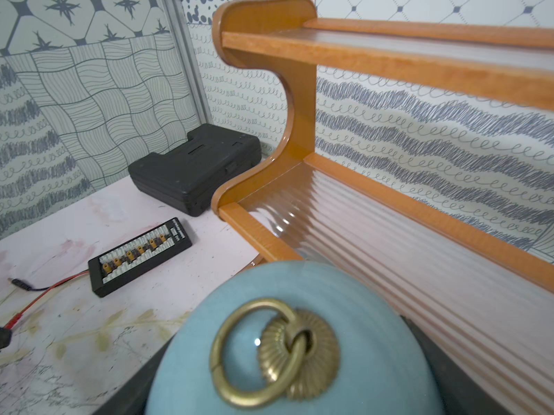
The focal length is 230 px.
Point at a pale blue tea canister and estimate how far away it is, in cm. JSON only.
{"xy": [337, 342], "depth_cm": 6.2}
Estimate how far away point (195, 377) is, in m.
0.060
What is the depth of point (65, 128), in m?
0.486
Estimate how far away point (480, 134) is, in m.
0.329
